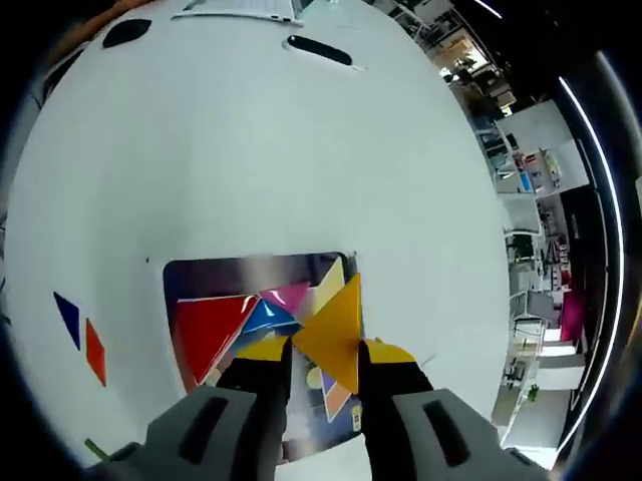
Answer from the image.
- Tell me which of the point at <376, 84> and the point at <359, 259> sits nearer to the lens.
- the point at <359, 259>
- What depth does the camera see the point at <283, 355> at?
- 8.5 centimetres
- What is the depth value of the point at <409, 126>?
- 30.8 centimetres
- The point at <156, 327> is it farther from camera than the point at <217, 257>?
- no
